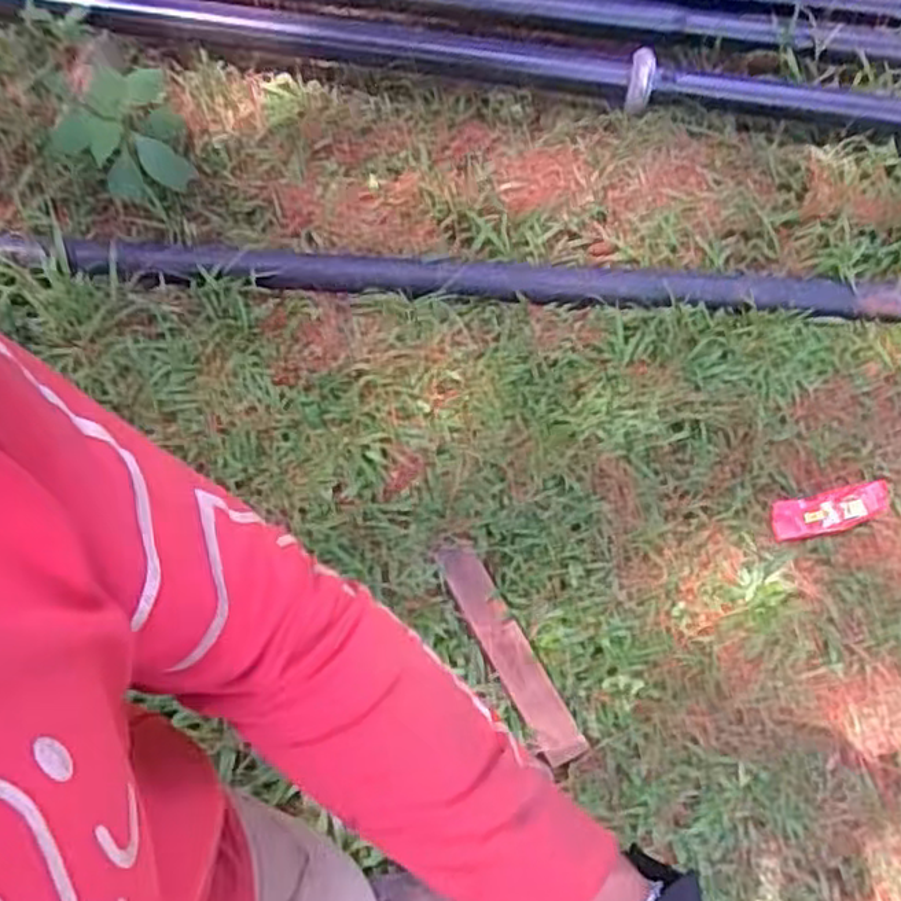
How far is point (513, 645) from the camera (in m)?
1.474
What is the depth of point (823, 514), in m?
1.564
